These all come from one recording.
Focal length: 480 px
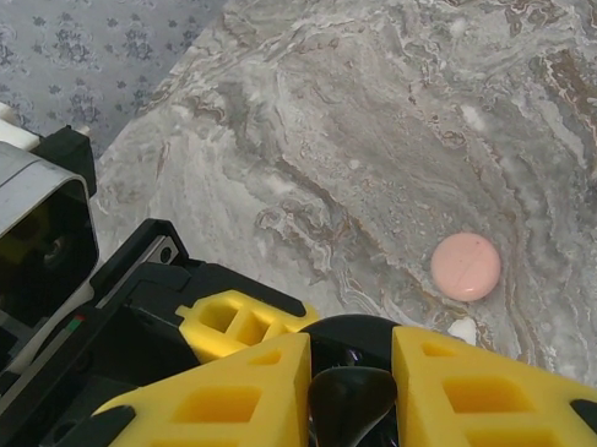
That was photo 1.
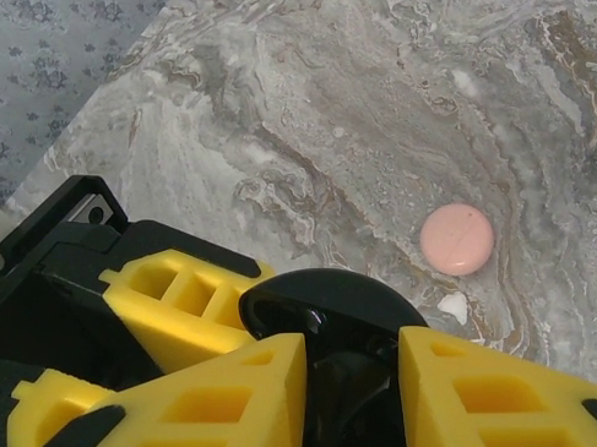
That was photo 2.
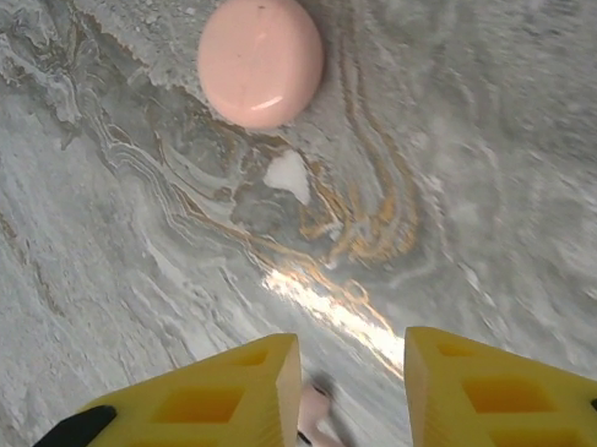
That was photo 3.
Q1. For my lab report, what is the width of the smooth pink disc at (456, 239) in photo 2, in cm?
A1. 4.9

